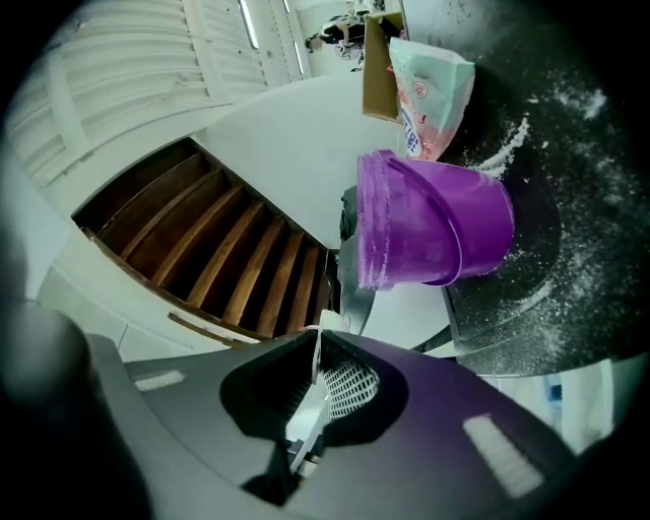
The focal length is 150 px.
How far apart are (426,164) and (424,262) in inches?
3.62

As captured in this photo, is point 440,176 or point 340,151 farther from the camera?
point 340,151

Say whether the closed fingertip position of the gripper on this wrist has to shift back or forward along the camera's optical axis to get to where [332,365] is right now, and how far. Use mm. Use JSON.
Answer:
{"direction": "back", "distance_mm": 20}

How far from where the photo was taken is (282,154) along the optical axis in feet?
3.855

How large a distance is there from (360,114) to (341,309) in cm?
132.6

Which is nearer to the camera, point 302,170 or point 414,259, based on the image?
point 414,259

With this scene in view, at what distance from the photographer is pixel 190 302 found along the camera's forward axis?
0.781 meters

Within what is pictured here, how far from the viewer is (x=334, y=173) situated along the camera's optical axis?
1.266 m

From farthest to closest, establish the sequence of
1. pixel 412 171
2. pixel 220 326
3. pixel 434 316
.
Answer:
pixel 220 326 → pixel 434 316 → pixel 412 171

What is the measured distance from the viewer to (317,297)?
1.686m

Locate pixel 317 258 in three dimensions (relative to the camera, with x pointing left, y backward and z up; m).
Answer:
(0.064, -1.771, -0.035)

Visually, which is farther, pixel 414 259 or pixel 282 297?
pixel 282 297

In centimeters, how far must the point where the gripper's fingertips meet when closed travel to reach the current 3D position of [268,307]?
123.2

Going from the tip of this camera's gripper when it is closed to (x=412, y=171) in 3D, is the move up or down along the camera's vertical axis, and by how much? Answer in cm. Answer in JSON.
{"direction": "up", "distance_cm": 12.1}

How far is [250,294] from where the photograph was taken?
1.058 m

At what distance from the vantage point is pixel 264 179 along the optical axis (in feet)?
4.387

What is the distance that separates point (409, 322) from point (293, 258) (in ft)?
4.110

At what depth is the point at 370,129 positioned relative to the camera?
0.972 meters

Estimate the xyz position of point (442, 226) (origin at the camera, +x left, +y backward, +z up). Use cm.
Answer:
(-10.0, -10.9, 2.4)

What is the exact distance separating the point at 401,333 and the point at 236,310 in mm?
1027

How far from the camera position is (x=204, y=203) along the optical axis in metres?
1.080

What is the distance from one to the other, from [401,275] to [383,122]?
4.456 ft

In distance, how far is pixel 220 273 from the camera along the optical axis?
0.957 meters

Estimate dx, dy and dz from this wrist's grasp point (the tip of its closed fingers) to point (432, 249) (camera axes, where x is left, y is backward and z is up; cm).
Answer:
(-10.2, -1.1, 5.8)

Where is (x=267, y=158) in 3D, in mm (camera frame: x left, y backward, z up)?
(494, -1202, 865)

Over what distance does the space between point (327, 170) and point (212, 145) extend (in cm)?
113.4

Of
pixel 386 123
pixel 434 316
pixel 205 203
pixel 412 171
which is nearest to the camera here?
pixel 412 171
